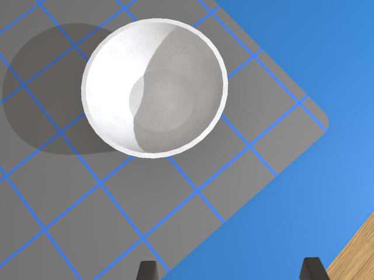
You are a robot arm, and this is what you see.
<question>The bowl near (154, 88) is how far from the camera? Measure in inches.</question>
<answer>That's 8.6 in.</answer>
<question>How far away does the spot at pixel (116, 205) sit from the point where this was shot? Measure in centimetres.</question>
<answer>The depth is 20.9 cm.</answer>
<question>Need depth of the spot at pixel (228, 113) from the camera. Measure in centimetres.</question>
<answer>That's 21.5 cm.</answer>
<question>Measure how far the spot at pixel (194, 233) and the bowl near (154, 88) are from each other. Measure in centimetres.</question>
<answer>That's roughly 10.6 cm.</answer>
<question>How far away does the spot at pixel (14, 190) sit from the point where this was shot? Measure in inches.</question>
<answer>Maybe 8.5 in.</answer>
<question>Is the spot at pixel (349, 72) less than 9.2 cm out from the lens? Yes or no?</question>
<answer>no</answer>
